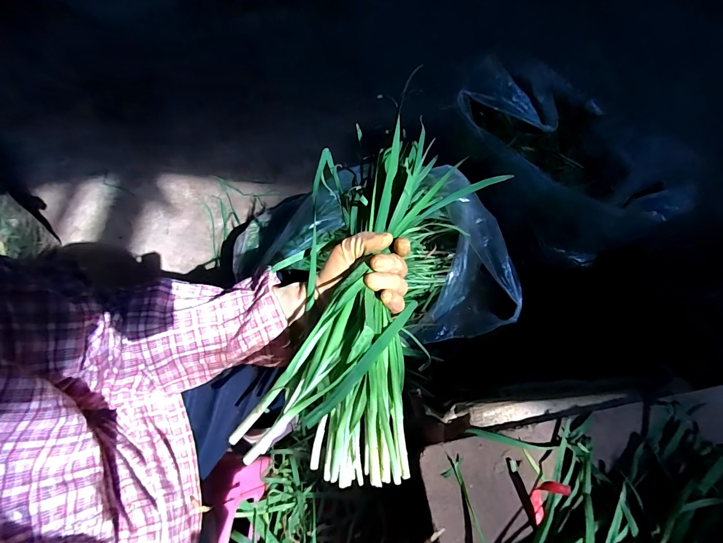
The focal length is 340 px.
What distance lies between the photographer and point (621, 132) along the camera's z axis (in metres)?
0.85

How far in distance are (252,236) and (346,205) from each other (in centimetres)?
41.9

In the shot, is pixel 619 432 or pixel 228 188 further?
pixel 228 188

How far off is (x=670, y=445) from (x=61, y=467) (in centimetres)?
62.5

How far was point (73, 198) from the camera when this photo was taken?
40.96 inches

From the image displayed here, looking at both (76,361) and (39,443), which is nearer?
(39,443)

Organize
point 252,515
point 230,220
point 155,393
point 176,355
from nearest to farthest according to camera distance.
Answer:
point 176,355 < point 155,393 < point 252,515 < point 230,220

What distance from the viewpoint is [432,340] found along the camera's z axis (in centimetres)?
71.4

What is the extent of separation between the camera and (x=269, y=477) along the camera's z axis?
634mm

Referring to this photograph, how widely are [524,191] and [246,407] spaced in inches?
26.41

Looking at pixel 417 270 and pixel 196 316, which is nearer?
pixel 196 316

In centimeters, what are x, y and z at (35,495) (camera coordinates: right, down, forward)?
(-20.8, 14.3, 21.5)

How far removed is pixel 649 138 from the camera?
81.0 centimetres

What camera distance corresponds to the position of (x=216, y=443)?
404mm

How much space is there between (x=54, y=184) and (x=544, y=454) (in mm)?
1426

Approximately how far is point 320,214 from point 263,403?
503 mm

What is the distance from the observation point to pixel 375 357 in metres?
0.29

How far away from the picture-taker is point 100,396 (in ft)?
1.02

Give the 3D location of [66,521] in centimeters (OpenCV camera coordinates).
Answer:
(-19.7, 16.7, 22.5)

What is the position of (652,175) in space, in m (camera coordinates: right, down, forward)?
(0.674, -0.222, 0.780)

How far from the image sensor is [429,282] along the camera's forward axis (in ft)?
2.21

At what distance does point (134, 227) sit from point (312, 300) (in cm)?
88.7

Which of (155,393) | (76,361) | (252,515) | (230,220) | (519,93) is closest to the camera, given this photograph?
(76,361)
